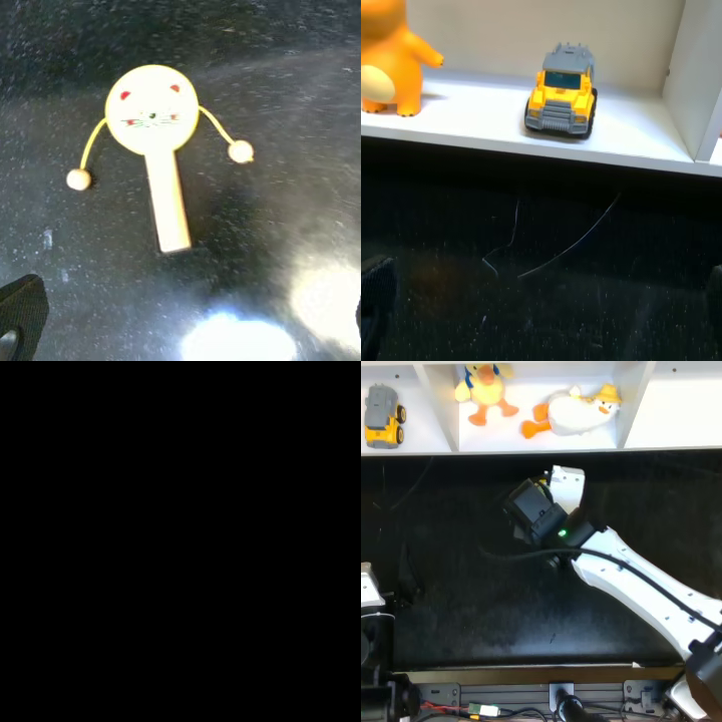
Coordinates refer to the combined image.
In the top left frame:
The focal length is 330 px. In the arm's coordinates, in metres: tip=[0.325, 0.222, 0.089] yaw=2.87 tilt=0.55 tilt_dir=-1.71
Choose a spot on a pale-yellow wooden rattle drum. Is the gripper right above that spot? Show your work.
Pale-yellow wooden rattle drum: pixel (153, 151)
Going straight down, the gripper lands at: (215, 248)
Gap right in the image ~ -0.032 m
Gap up in the image ~ 0.050 m
Image right, in the arm's axes = (cos(yaw), sin(yaw)) = (cos(2.87), sin(2.87)) = (-0.963, 0.268)
Image up, in the arm's axes = (-sin(yaw), cos(yaw)) = (-0.268, -0.963)
Move = gap right * image right + gap up * image up = -0.032 * (-0.963, 0.268) + 0.050 * (-0.268, -0.963) = (0.017, -0.057) m
Target = tip + move = (0.325, 0.222) + (0.017, -0.057) = (0.342, 0.165) m
Length of the move = sqrt(0.017**2 + (-0.057)**2) = 0.059 m
Lined up (within 0.02 m)? 0.059 >= 0.02, so no
